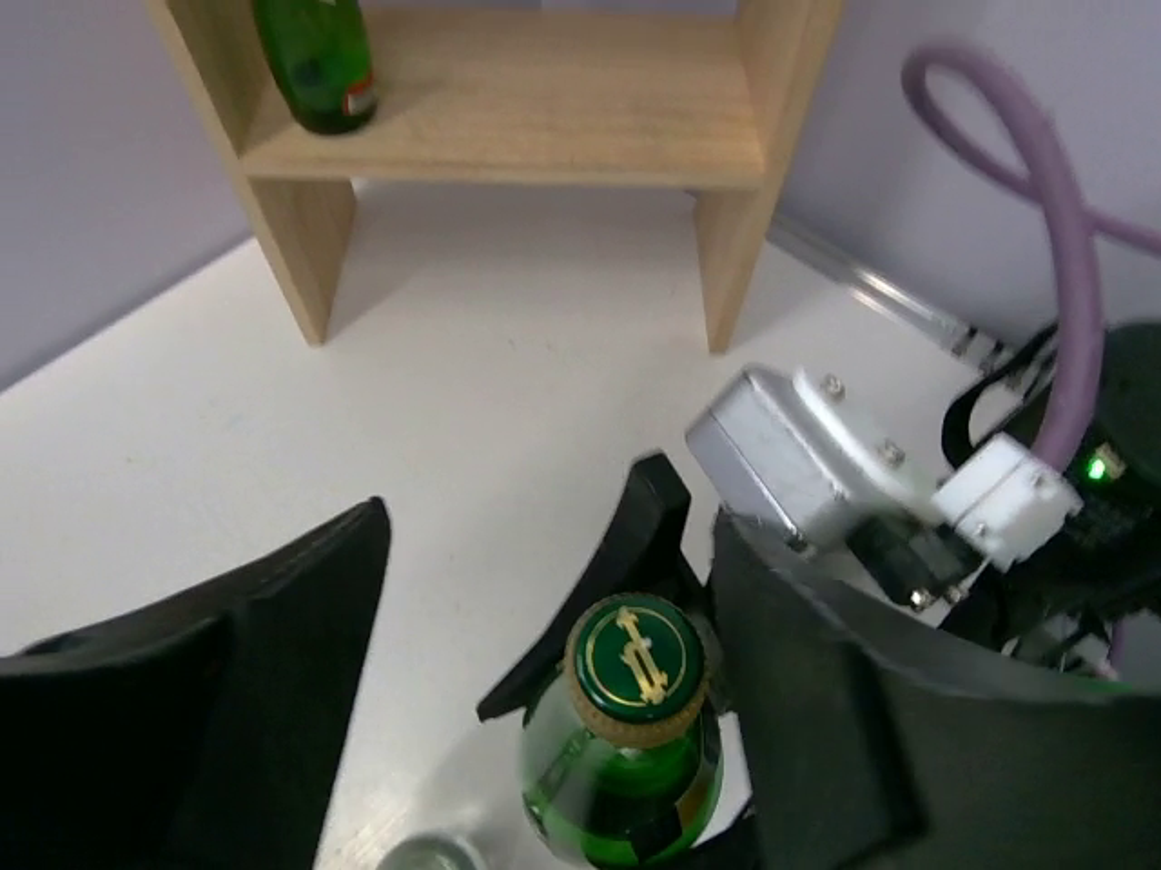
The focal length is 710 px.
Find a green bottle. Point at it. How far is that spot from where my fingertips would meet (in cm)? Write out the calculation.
Where the fingertips would meet: at (549, 524), depth: about 14.9 cm
Green bottle: at (316, 46), depth: about 45.0 cm
Ahead = object depth - fingertip depth = 45.0 - 14.9 = 30.1 cm
Right of the fingertips: about -16.1 cm
Down from the fingertips: about -26.9 cm
Total distance = sqrt(ahead^2 + right^2 + down^2) = sqrt(30.1^2 + (-16.1)^2 + (-26.9)^2) = 43.5 cm
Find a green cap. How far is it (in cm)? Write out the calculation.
Location: (635, 662)
Edge pixels: (573, 685), (702, 654)
Size in the image = sqrt((702 - 573)^2 + (685 - 654)^2) = 133 px
True size: about 2.6 cm
Depth = focal length * true size / size in the image = 710 * 2.6 / 133 = 13.9 cm
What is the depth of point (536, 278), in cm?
72.8
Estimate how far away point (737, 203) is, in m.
0.576
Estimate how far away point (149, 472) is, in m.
0.605
